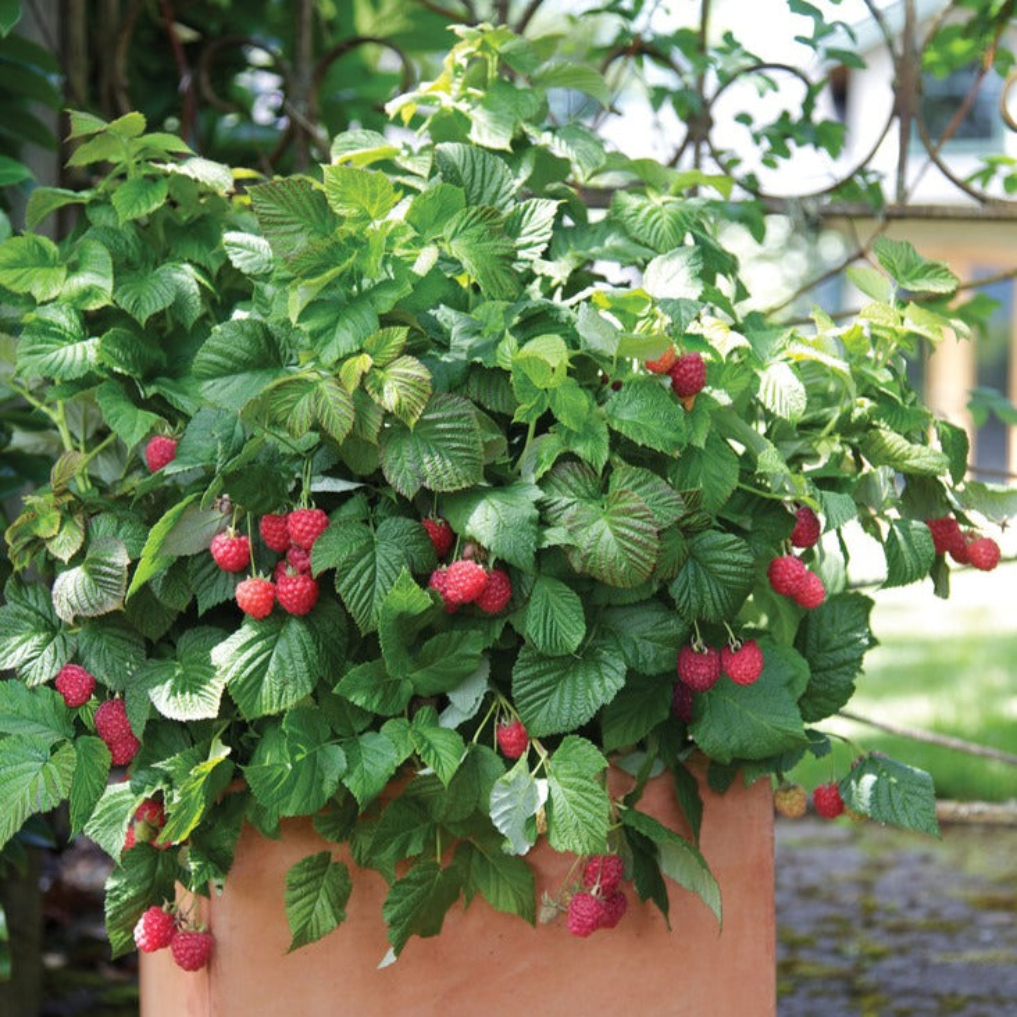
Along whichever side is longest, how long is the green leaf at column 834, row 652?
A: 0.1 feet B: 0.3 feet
B
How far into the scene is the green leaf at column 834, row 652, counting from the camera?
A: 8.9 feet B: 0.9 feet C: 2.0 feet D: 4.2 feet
D
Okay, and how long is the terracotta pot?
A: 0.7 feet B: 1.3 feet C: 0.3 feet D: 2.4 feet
B
